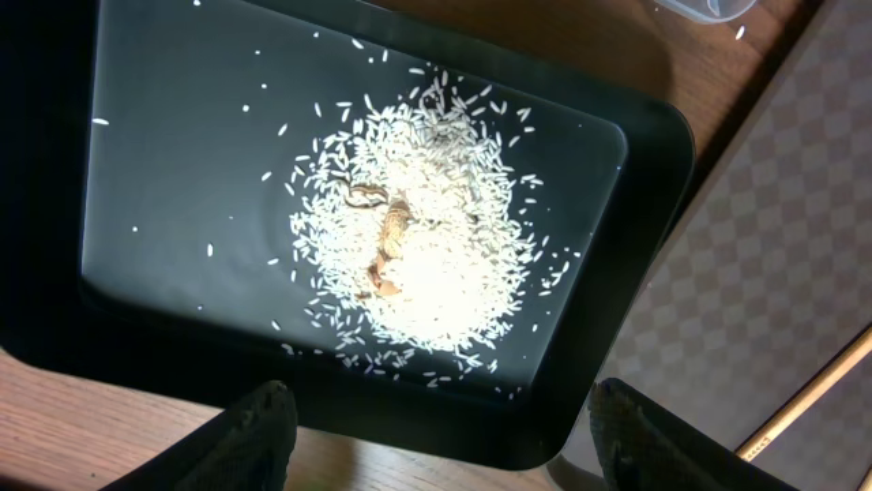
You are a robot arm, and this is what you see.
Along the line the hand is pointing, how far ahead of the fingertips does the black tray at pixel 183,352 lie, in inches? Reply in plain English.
The approach-axis offset between the TCP and the black tray at pixel 183,352 is 4.4 inches.

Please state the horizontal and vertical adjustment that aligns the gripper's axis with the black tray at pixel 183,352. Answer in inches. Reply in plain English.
The in-plane displacement from the gripper axis to the black tray at pixel 183,352 amounts to 5.3 inches to the left and 3.1 inches down.

